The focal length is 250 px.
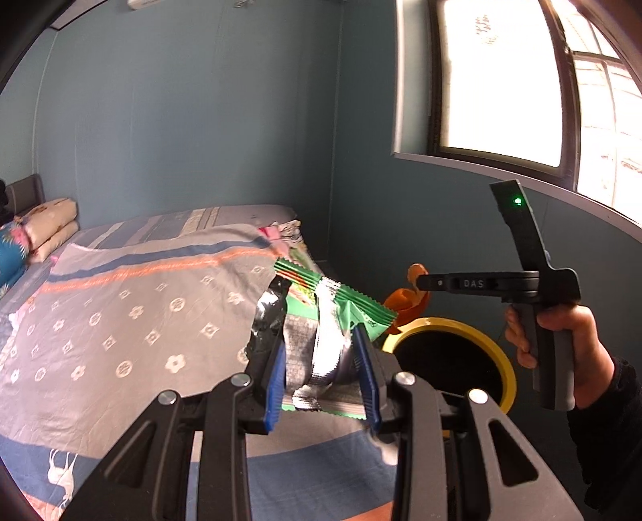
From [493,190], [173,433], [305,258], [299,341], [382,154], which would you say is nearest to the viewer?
[173,433]

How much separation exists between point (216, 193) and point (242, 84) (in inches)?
31.68

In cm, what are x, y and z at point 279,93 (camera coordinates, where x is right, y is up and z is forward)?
(-28.0, 120.6, 132.9)

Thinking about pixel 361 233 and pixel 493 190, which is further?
pixel 361 233

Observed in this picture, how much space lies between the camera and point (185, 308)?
1.843 feet

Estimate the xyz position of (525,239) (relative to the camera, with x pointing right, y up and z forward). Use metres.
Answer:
(0.166, 0.027, 0.147)

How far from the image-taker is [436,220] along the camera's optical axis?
715 millimetres

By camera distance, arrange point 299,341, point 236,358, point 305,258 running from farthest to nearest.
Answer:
point 305,258 → point 236,358 → point 299,341

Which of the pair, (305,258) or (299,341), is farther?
(305,258)

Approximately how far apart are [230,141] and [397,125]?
3.677ft

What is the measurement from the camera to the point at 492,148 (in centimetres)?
60.8

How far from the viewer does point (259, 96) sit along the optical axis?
1.307 meters

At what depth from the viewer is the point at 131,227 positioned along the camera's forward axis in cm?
126.5

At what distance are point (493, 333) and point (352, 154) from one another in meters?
1.205

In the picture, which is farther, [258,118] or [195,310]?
[258,118]

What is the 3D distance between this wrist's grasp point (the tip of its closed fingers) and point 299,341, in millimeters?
19

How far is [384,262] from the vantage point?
1.092m

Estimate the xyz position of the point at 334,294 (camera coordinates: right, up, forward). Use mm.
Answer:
(7, -12, 136)

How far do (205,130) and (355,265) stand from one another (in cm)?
134.4

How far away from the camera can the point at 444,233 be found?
685mm

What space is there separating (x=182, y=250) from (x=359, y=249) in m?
0.907

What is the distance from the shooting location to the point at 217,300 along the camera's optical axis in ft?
1.971

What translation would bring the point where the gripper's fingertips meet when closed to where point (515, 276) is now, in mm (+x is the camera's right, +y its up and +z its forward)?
(146, 32, 12)

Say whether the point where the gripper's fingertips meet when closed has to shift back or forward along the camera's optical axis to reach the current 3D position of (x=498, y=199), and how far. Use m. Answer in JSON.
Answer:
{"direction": "forward", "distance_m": 0.033}

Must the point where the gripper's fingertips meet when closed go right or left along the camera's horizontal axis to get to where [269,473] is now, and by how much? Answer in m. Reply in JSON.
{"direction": "left", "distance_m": 0.072}

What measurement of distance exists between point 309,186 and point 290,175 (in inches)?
6.38

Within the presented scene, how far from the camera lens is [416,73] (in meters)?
0.734
